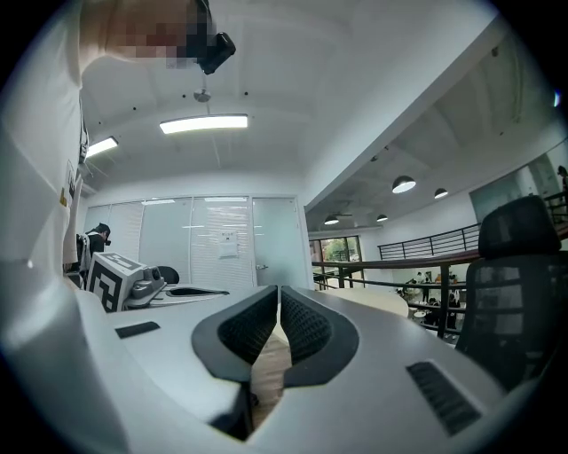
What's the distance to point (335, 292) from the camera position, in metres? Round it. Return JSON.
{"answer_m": 1.22}
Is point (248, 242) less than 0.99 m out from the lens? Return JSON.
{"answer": false}
